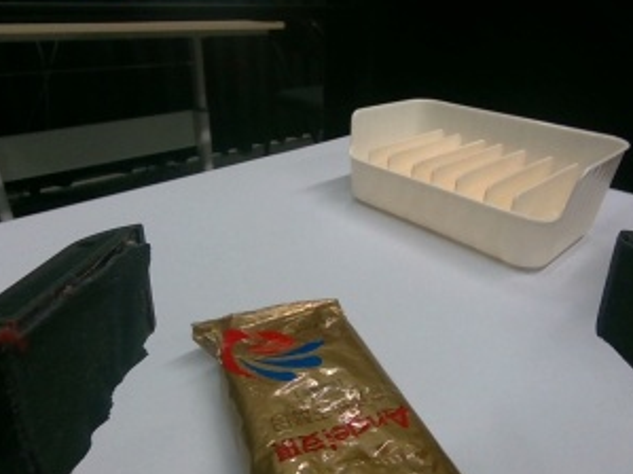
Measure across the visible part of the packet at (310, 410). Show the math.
Real size ≈ 7.8 cm
Edge pixels: (244, 438), (388, 378)
Size in the image = √((388 − 244)² + (438 − 378)²) = 156 px
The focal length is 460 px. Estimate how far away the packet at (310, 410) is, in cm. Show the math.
Distance from the camera = focal length × real size / size in the image = 460 × 7.8 / 156 = 23.0 cm
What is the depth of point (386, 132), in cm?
51.2
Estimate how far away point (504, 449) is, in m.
0.228
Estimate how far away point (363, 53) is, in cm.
145.9
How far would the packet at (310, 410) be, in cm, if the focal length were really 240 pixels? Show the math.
Distance from the camera = focal length × real size / size in the image = 240 × 7.8 / 156 = 12.0 cm
